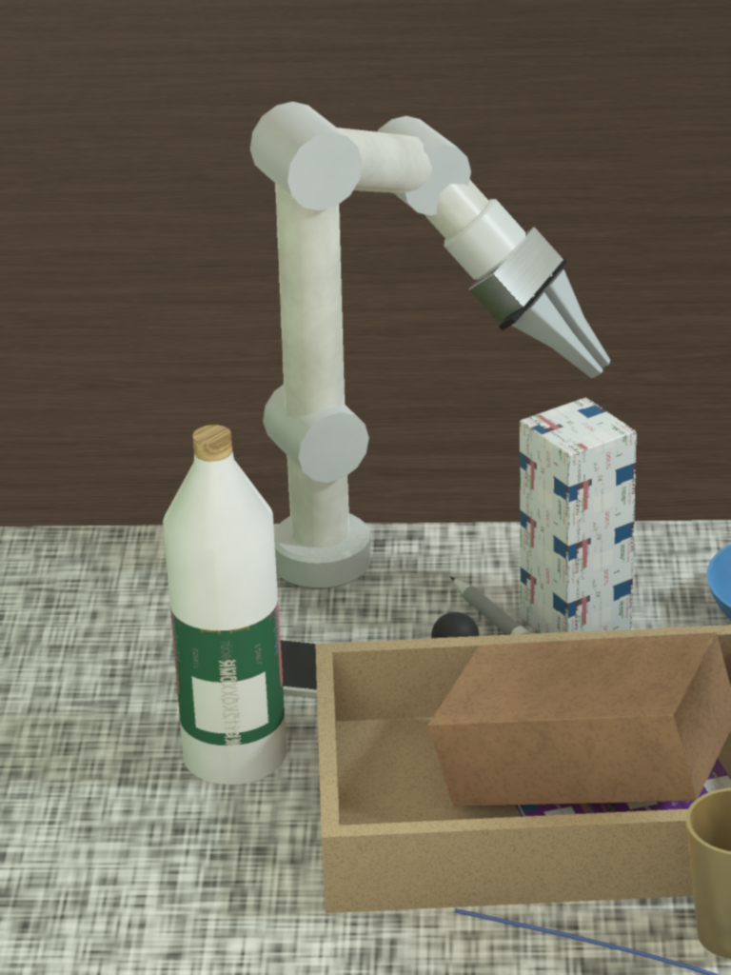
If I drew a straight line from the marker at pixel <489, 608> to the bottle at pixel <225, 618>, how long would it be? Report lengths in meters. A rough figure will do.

0.4 m

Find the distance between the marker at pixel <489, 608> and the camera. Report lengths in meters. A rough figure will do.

2.4 m

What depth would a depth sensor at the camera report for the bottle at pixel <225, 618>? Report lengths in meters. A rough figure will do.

2.1 m

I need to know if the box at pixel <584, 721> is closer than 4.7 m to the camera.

yep

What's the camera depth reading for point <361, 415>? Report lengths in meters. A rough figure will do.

4.1 m

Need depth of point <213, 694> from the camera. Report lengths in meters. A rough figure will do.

2.2 m

